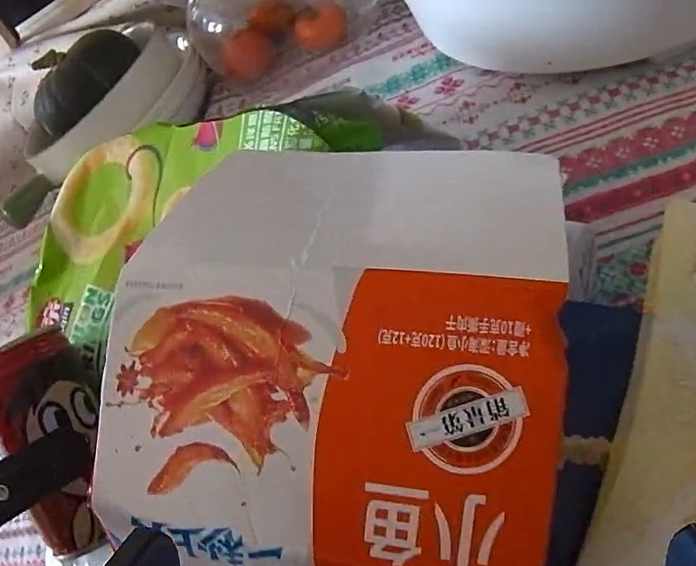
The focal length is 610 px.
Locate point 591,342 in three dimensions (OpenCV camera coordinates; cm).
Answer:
(6.9, 1.6, 16.7)

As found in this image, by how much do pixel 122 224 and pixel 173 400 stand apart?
0.479ft

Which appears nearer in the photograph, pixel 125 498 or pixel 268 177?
pixel 125 498

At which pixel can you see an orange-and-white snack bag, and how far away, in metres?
[357,421], 0.139 metres

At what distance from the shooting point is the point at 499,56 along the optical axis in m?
0.304

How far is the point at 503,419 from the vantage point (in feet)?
0.423

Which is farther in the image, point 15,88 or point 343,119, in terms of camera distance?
point 15,88

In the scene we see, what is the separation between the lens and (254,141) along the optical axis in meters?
0.242

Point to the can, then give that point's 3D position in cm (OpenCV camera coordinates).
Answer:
(26, 396), at (-12.5, 4.0, 21.3)

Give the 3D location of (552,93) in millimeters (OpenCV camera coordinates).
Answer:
(105, -102, 305)

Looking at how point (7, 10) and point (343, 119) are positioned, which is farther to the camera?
point (7, 10)

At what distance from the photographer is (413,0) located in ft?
1.038

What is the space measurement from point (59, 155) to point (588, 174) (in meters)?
0.366

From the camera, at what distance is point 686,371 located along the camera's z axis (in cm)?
14.7

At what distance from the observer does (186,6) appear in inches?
17.46

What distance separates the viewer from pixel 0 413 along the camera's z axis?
209mm

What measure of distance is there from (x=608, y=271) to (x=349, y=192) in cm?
11.9

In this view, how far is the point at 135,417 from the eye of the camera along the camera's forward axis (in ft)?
0.522

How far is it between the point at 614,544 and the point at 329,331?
0.299 feet
